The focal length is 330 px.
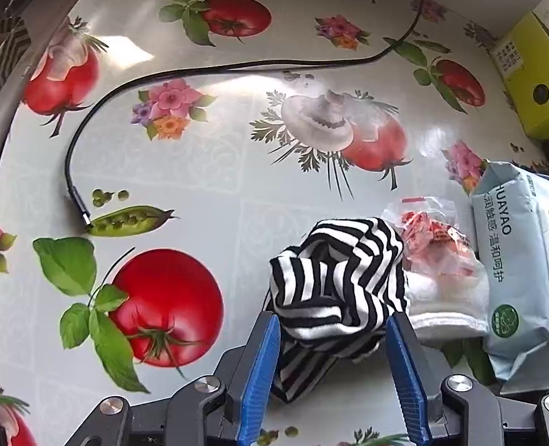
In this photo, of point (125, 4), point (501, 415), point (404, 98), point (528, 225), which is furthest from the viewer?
point (404, 98)

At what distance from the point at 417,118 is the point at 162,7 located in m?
0.250

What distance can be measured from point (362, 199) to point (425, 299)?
0.266 feet

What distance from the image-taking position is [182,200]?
19.8 cm

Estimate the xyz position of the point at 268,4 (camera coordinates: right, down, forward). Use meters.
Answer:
(-0.015, -0.215, 0.274)

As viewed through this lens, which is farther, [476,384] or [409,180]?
[409,180]

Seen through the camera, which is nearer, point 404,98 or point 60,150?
point 60,150

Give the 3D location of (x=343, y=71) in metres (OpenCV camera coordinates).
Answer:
(0.056, -0.132, 0.259)

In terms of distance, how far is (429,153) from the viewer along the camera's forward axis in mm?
247

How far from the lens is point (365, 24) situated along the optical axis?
11.55 inches

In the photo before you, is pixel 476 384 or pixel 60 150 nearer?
pixel 476 384

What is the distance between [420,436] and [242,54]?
0.886 feet

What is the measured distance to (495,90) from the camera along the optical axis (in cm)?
31.0

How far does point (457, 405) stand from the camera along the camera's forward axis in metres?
0.064

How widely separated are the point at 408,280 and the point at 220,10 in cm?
27.7

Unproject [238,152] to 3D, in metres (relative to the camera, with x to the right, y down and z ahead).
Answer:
(-0.024, -0.046, 0.215)

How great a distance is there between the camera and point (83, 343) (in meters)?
0.160

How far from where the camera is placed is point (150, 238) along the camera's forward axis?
187mm

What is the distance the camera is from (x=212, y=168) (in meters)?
0.208

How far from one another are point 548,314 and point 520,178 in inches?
3.92

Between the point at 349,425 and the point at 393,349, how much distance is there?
0.105 m

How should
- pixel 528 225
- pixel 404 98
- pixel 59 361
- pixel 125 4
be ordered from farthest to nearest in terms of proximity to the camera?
1. pixel 404 98
2. pixel 125 4
3. pixel 528 225
4. pixel 59 361

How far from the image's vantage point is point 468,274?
0.570 ft
